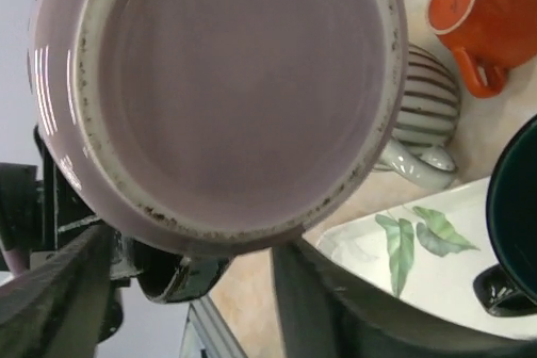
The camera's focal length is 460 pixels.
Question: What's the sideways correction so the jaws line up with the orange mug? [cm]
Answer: right by 17.7

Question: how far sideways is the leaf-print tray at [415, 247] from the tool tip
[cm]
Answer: right by 16.7

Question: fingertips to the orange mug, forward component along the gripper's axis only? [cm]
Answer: 16.6

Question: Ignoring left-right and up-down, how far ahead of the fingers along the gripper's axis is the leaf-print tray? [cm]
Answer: 10.1

